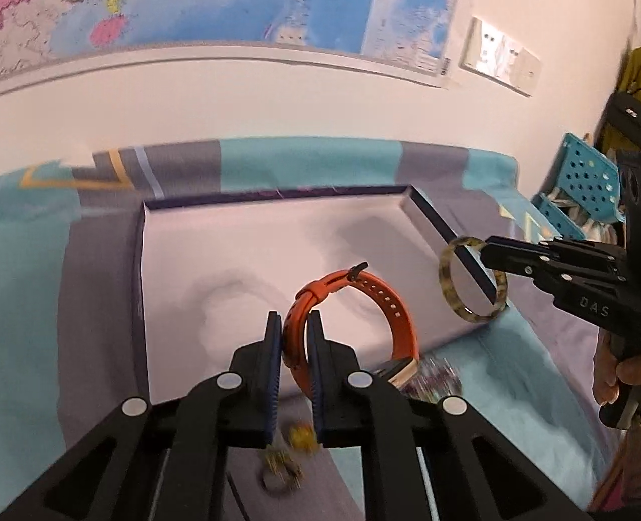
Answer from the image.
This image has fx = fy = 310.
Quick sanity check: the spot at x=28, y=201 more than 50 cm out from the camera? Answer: Nope
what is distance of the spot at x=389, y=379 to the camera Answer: 11.9 cm
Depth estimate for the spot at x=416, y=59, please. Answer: 33.3 cm
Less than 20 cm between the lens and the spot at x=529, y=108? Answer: Nope
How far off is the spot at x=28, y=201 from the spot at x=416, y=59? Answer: 51.1 cm
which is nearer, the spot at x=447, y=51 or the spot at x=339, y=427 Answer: The spot at x=339, y=427
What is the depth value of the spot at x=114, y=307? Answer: 19.4 cm
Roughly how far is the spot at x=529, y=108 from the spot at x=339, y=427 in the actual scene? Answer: 71.5 cm
